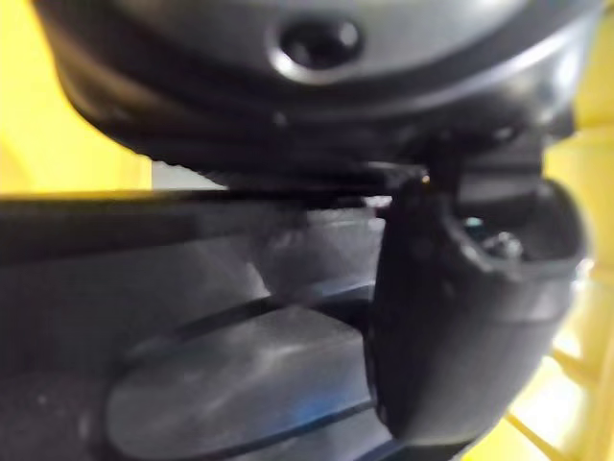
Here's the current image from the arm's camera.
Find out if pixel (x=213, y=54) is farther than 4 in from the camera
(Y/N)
N
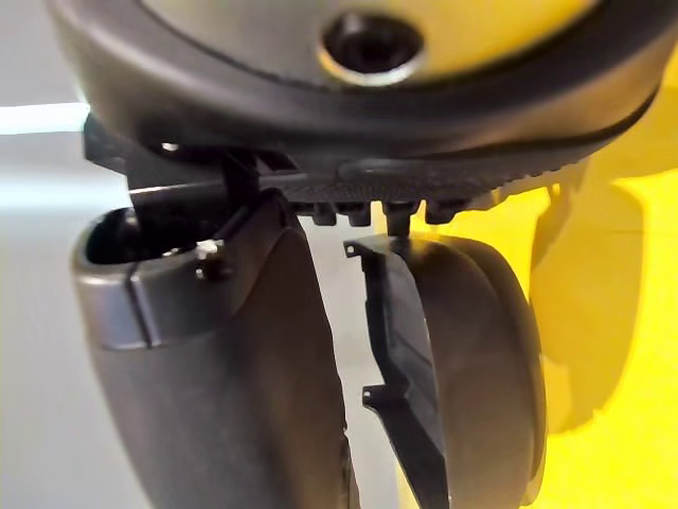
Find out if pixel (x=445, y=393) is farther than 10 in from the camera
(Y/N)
N
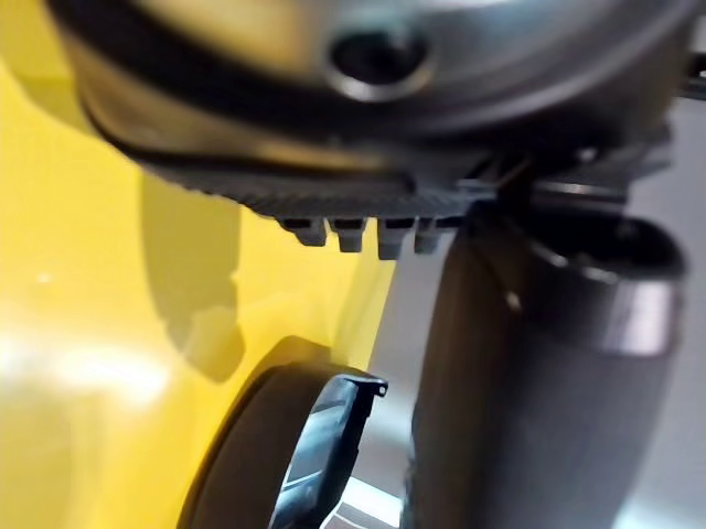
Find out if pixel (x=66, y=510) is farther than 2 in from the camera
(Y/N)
Y
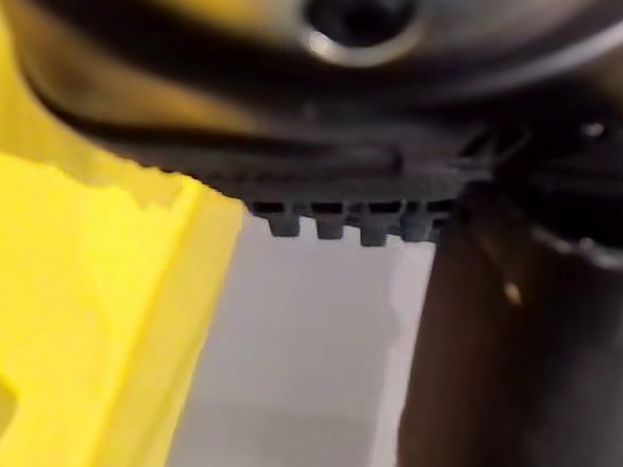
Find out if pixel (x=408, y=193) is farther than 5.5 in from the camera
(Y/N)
N
